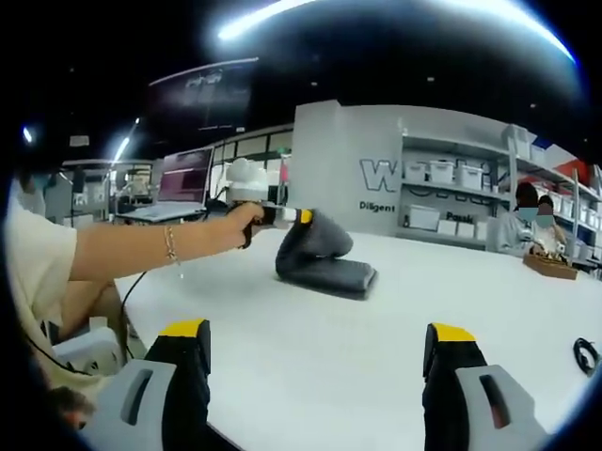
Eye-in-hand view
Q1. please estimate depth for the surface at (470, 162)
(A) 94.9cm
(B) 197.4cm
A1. B

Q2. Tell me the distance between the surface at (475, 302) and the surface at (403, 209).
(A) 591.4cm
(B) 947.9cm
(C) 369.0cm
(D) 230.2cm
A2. D

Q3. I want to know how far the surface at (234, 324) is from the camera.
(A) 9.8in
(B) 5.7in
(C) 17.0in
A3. A

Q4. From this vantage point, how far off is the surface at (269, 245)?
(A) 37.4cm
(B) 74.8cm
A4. B

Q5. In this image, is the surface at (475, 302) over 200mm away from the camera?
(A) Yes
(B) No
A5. A

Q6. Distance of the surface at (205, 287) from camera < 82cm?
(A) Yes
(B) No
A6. A

